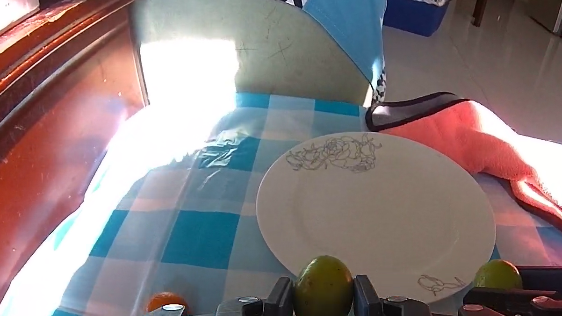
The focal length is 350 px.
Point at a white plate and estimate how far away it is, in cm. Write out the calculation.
Location: (384, 203)
Endpoints: (261, 182), (493, 244)
Size in pixels = √((493 − 261)² + (244 − 182)²) = 240 px
True size ≈ 20.5 cm
Distance from the camera = focal length × true size / size in pixels = 350 × 20.5 / 240 = 29.9 cm
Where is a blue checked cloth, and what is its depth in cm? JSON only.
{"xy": [165, 218], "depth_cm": 28.4}
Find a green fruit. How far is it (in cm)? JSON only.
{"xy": [324, 287], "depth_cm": 13.9}
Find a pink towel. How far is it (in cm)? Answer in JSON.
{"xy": [550, 180], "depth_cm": 30.1}
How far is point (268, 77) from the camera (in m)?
0.42
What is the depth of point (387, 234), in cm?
28.2
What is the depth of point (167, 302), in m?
0.20
